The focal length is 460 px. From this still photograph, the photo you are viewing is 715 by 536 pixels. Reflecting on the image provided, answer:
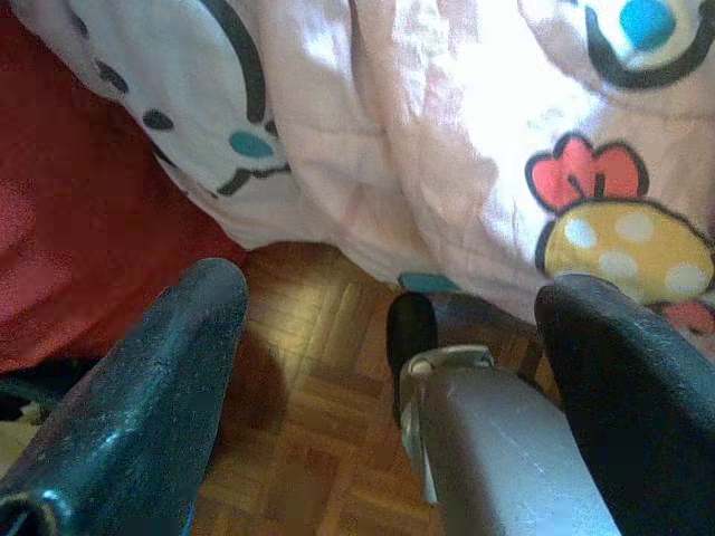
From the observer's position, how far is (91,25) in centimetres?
21.5

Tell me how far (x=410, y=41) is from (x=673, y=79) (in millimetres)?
114

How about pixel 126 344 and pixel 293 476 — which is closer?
pixel 126 344

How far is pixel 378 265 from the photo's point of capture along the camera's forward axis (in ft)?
1.074

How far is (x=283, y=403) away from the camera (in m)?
0.645

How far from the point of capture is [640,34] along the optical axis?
7.33 inches

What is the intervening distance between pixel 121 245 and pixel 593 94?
361 mm

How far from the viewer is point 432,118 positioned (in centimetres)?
19.2

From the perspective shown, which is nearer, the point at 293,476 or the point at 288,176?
the point at 288,176

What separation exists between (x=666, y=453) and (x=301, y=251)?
58.8 centimetres

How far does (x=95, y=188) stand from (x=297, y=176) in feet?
0.610

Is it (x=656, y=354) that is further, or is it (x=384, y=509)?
(x=384, y=509)

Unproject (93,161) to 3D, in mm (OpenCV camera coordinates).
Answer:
(-199, -79, 337)

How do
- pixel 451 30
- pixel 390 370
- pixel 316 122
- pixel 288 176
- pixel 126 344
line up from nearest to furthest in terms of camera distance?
pixel 126 344 < pixel 451 30 < pixel 316 122 < pixel 288 176 < pixel 390 370

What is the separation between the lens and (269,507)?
0.650 m

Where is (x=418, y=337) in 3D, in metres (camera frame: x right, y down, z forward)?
(0.079, 0.094, 0.591)

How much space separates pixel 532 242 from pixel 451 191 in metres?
0.043

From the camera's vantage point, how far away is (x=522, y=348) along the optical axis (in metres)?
0.622

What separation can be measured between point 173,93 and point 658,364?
0.824 ft

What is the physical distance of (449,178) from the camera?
0.677 ft

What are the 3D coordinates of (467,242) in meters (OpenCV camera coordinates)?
(0.053, -0.011, 0.216)

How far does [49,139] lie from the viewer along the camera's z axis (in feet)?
0.988

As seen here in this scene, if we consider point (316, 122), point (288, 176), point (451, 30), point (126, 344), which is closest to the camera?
point (126, 344)
